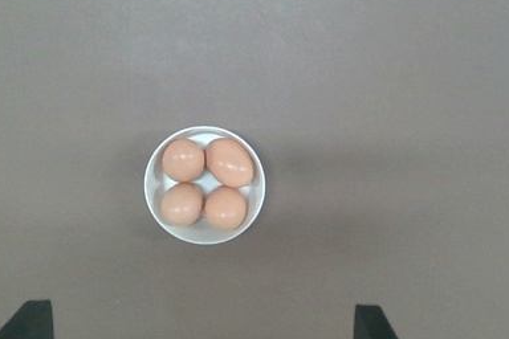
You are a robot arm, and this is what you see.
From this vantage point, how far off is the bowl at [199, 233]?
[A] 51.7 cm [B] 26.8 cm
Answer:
[A] 51.7 cm
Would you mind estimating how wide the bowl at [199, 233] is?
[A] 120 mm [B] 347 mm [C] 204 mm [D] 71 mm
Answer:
[A] 120 mm
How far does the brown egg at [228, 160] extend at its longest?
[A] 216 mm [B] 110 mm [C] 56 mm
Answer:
[C] 56 mm
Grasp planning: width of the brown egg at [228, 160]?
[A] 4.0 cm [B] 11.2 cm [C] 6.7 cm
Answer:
[A] 4.0 cm
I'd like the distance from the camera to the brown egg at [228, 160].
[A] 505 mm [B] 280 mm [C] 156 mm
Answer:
[A] 505 mm
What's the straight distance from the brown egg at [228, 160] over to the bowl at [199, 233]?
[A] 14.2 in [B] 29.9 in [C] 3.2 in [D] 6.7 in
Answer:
[C] 3.2 in
